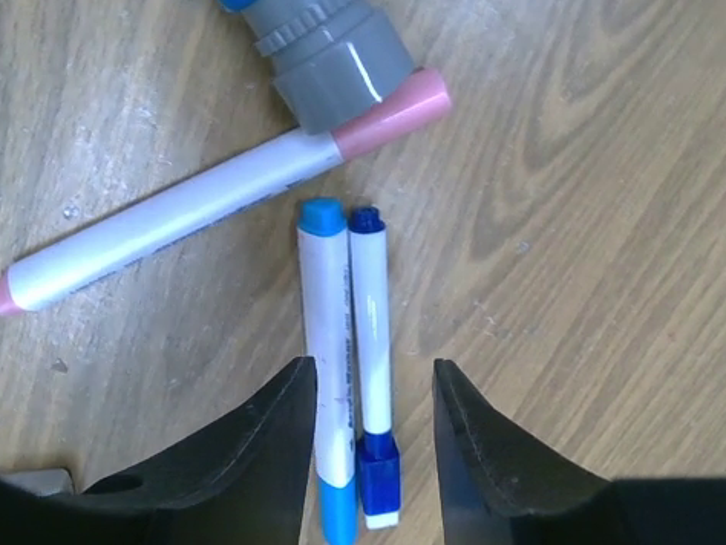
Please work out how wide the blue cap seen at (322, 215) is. 1.1cm
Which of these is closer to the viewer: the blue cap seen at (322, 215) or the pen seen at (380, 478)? The blue cap
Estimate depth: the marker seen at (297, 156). 14.6cm
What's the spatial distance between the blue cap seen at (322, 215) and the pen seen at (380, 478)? 9.0cm
